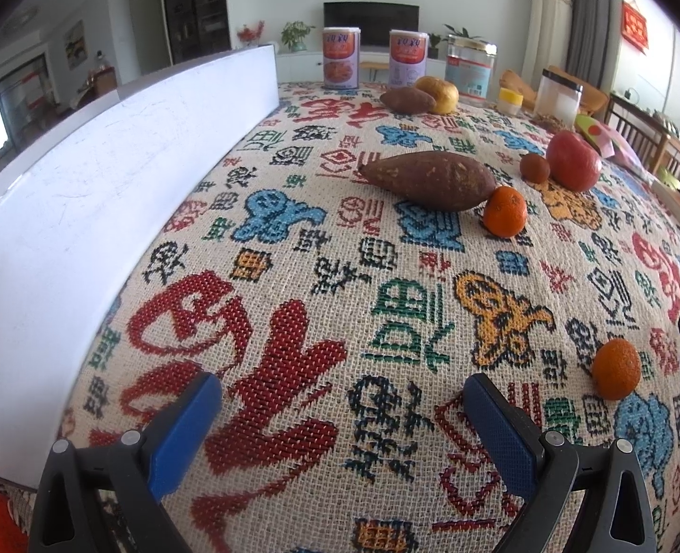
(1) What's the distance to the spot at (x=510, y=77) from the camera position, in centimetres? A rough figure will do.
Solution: 139 cm
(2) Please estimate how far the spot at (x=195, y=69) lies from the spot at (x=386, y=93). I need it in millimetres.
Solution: 249 mm
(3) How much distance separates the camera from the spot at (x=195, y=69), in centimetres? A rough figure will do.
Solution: 17 cm
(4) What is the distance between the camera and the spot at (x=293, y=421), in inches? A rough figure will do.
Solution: 4 in
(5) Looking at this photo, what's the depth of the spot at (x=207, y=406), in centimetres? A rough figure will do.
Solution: 9 cm
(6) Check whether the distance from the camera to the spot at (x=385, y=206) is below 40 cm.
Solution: Yep
